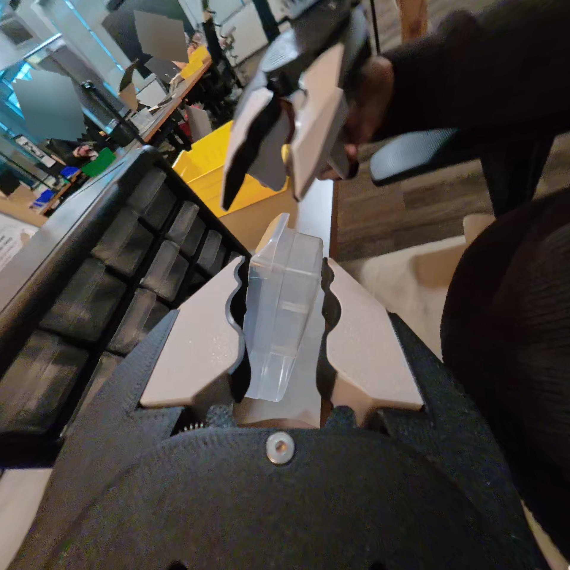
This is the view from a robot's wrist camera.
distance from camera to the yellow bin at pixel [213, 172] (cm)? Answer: Approx. 44.6 cm
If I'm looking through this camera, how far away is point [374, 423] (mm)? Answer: Approx. 64 mm
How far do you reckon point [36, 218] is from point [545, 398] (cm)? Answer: Approx. 64.4 cm
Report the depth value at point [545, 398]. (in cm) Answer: Approx. 16.1 cm
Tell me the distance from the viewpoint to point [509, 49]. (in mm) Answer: Approx. 201 mm
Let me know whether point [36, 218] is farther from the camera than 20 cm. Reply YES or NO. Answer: YES
